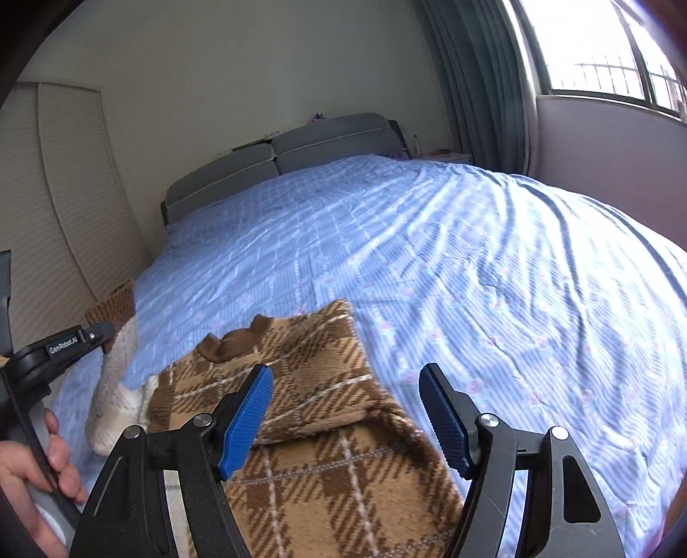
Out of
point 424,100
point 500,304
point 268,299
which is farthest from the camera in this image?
point 424,100

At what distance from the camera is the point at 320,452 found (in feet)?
0.70

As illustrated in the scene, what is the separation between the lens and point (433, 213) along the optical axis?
0.58 metres

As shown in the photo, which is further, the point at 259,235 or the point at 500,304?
the point at 259,235

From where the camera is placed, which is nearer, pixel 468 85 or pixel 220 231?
pixel 220 231

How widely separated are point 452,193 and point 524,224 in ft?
1.00

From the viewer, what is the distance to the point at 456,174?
3.141 ft

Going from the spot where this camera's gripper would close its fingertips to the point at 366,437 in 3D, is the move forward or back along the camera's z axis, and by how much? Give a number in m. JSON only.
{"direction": "forward", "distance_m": 0.087}

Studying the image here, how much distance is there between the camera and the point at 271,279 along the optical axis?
49.0cm

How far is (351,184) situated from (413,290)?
90.2cm

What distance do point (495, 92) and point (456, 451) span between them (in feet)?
6.74

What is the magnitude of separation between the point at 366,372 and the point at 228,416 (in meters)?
0.20

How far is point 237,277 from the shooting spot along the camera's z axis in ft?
1.81

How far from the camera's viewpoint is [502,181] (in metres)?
0.75

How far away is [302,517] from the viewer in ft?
0.54

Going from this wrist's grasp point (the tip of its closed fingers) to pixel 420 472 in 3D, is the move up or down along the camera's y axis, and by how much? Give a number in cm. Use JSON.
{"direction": "down", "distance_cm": 10.9}

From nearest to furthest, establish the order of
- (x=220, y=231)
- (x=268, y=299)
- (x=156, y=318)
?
(x=268, y=299), (x=156, y=318), (x=220, y=231)

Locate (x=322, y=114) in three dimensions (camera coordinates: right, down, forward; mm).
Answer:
(-198, -1442, 1765)

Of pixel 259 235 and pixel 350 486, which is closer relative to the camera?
pixel 350 486

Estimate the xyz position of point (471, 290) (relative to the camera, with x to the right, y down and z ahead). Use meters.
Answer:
(0.174, -0.005, 0.343)

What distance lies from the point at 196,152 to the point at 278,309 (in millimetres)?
2039

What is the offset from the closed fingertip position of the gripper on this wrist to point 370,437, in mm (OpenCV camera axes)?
(20, 92, 85)

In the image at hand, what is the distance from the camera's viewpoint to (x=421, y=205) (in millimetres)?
648

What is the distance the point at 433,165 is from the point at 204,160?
5.645 ft

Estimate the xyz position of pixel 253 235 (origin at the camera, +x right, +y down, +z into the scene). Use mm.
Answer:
(-300, -190, 793)

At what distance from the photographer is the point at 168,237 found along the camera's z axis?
148.1 centimetres

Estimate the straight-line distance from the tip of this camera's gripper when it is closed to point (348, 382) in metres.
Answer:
0.13
